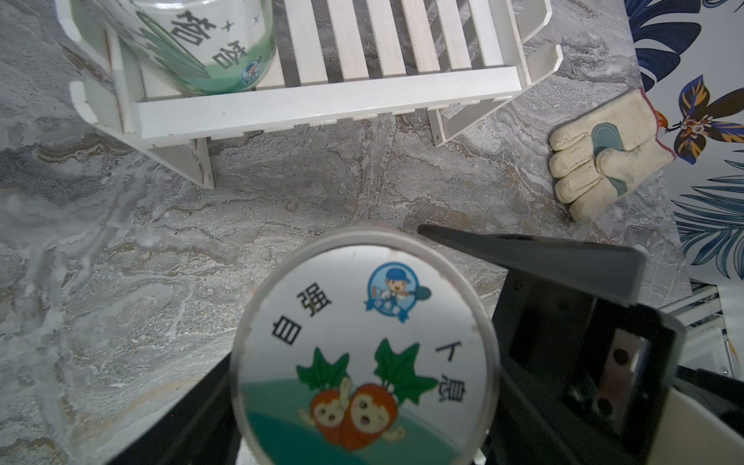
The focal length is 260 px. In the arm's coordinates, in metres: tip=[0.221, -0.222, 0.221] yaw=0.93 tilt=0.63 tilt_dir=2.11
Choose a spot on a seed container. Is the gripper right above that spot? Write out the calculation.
Seed container: pixel (364, 346)
Spot straight below the gripper: (366, 365)
Gap right in the picture ≈ -0.005 m
Gap up in the picture ≈ 0.012 m
Picture right, in the arm's axes = (cos(yaw), sin(yaw)) = (cos(0.93), sin(0.93)) = (0.598, 0.802)
Picture up, in the arm's axes = (-sin(yaw), cos(yaw)) = (-0.802, 0.598)
Move = gap right × picture right + gap up × picture up = -0.005 × (0.598, 0.802) + 0.012 × (-0.802, 0.598) = (-0.013, 0.003) m
New position = tip + move = (0.221, -0.222) + (-0.013, 0.003) = (0.208, -0.219) m
Distance to move = √((-0.013)² + 0.003²) = 0.013 m
Lined up (within 0.02 m)? 0.013 < 0.02, so yes
